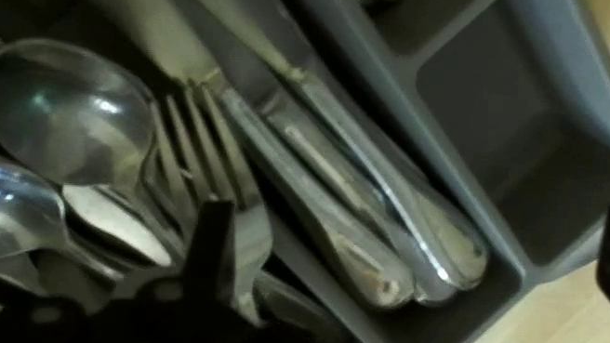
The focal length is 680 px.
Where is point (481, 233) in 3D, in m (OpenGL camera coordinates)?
(0.069, -0.024, -0.271)

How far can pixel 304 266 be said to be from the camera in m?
0.239

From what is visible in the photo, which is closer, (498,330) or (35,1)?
(35,1)

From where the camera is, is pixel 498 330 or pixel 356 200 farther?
pixel 498 330

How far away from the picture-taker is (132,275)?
0.238m

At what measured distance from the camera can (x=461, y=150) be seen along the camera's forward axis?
29.8 cm

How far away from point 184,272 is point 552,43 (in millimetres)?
190

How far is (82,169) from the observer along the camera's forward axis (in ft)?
0.671

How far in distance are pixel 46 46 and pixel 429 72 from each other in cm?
15.5

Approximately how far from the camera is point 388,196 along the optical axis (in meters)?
0.249

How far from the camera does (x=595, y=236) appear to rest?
28.8 cm

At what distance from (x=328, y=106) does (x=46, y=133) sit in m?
0.090

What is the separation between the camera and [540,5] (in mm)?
245

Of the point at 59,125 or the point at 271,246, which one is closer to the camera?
the point at 59,125

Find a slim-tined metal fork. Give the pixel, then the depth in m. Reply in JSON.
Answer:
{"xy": [250, 239], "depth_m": 0.216}

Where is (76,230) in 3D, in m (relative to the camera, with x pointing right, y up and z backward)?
(-0.078, -0.020, -0.232)

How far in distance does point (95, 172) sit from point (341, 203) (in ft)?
0.287

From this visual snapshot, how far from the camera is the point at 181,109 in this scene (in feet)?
0.707
